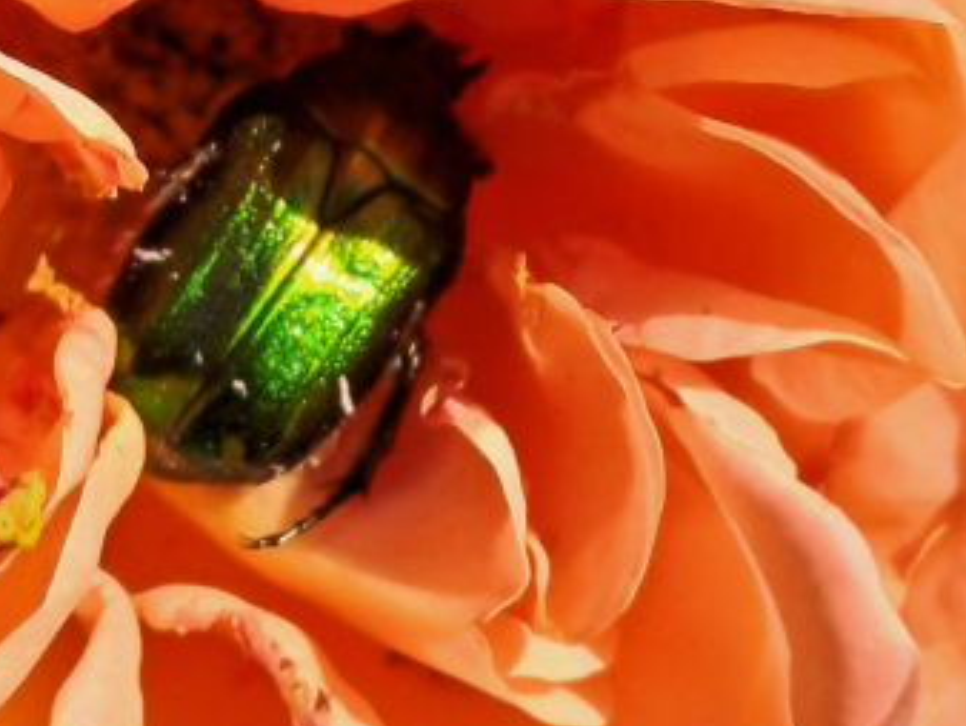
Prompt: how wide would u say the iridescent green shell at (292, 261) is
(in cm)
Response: 1.0cm

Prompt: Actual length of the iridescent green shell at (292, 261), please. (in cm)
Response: 1.8cm

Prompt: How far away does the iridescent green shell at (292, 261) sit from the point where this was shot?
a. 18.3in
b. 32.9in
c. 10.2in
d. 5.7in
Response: d.

